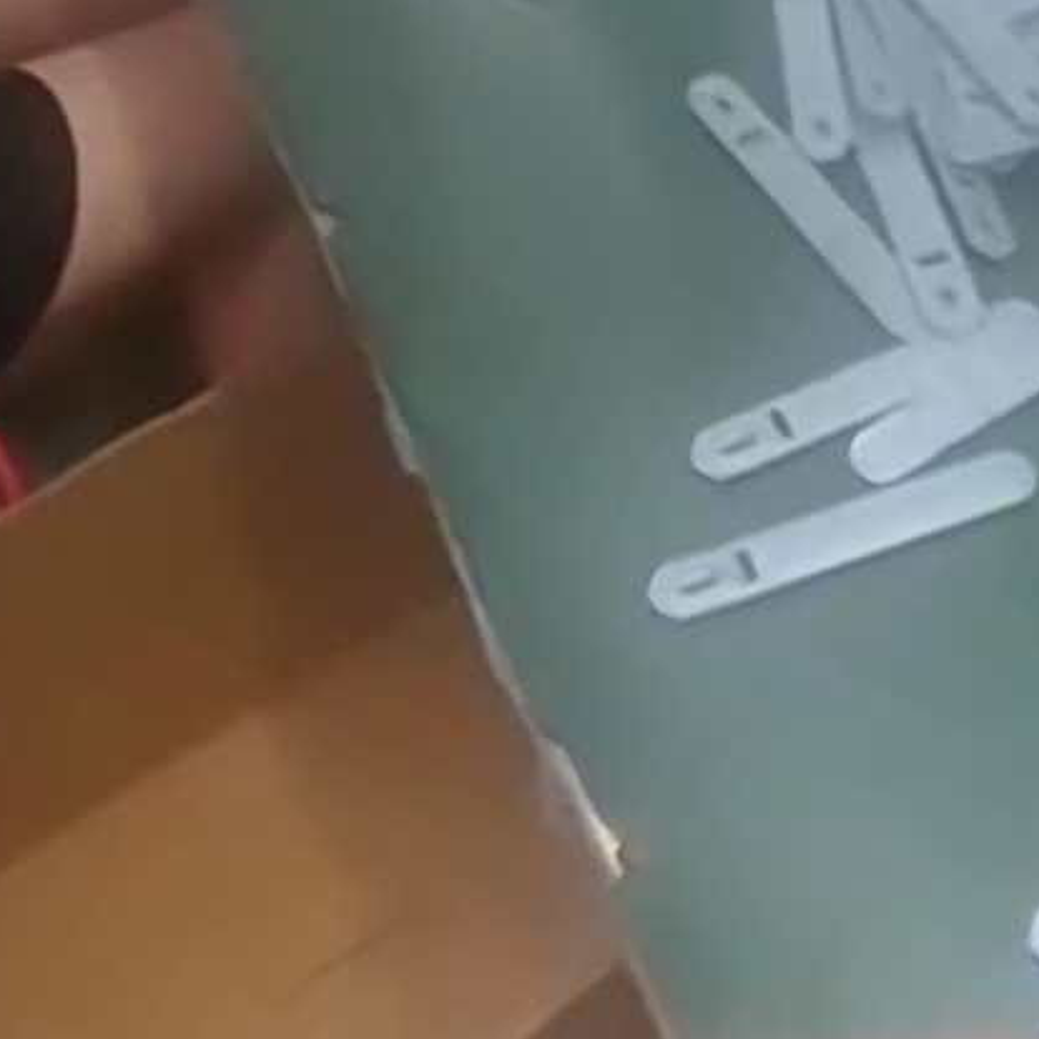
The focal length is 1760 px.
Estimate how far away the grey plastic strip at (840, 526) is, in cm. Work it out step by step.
Edge pixels: (649, 604), (1034, 469)
True span ≈ 9.5 cm
Apparent span = √((1034 - 649)² + (604 - 469)²) = 408 px
Depth = focal length × true span / apparent span = 1760 × 9.5 / 408 = 41.0 cm
